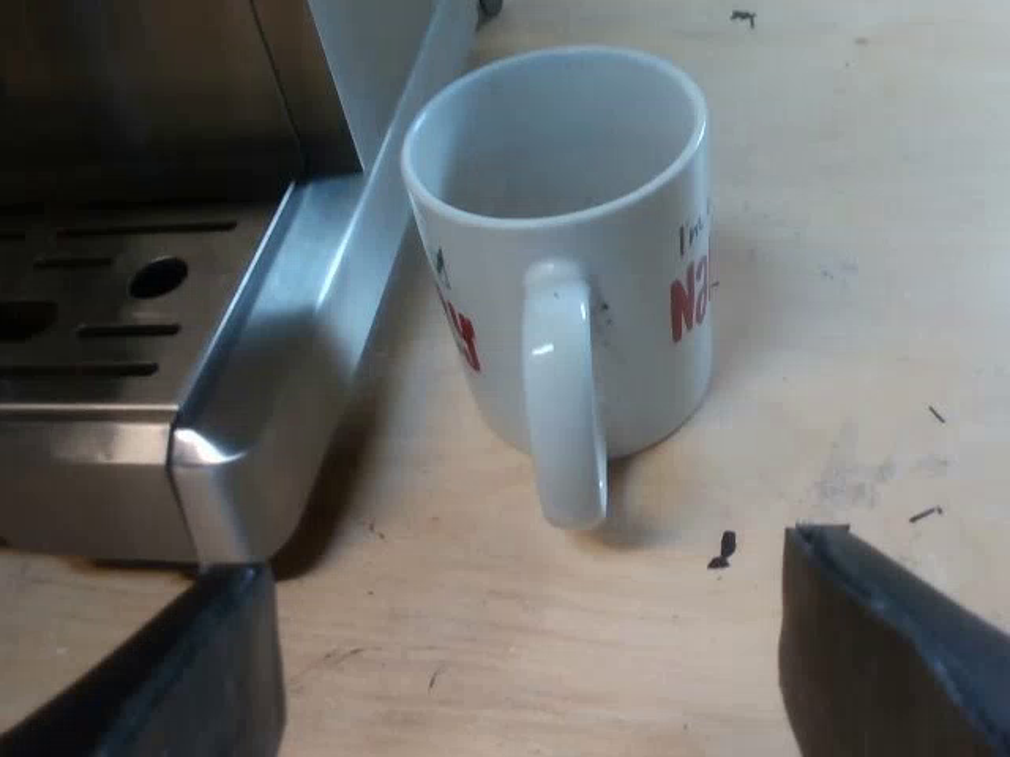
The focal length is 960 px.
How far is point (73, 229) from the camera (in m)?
0.329
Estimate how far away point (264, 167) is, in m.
0.332
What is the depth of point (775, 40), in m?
0.442
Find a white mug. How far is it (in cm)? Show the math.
Position in the image: (556, 166)
Edges: (530, 54), (642, 446)
Size in the image = sqrt((642 - 530)**2 + (446 - 54)**2) = 408 px
Physical size ~ 12.0 cm
Distance from the camera = focal length * physical size / size in the image = 960 * 12.0 / 408 = 28.2 cm
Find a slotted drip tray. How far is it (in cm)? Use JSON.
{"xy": [117, 292], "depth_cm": 30.0}
